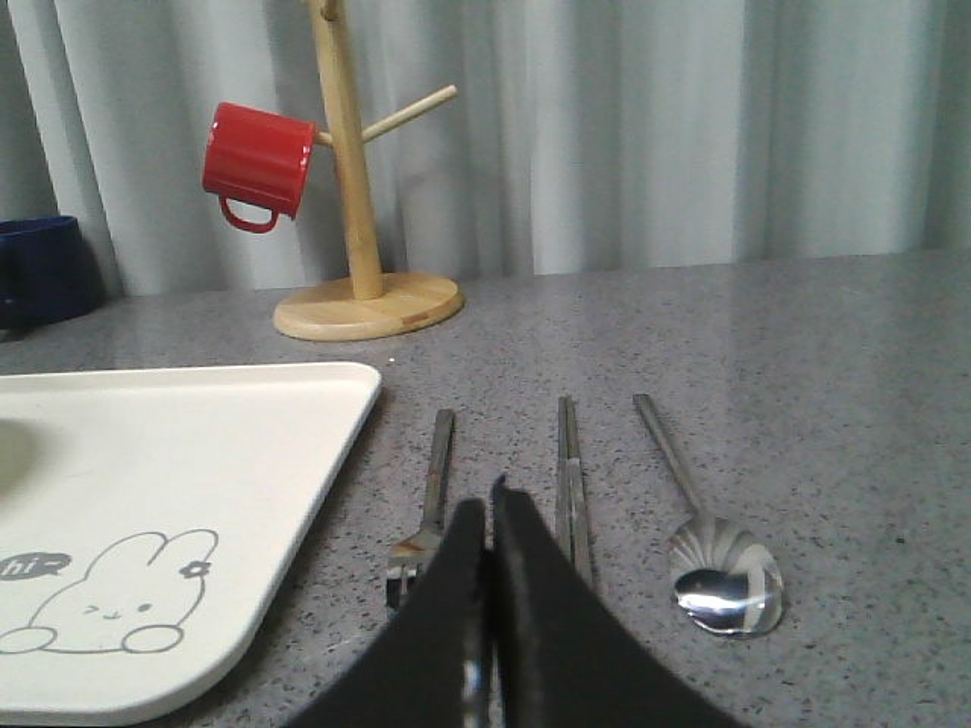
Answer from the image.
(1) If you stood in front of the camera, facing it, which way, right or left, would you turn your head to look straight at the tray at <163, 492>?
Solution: right
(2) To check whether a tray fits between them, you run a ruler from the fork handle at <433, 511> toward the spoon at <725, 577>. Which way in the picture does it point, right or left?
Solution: right
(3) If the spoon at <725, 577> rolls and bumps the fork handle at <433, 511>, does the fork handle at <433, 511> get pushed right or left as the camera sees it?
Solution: left
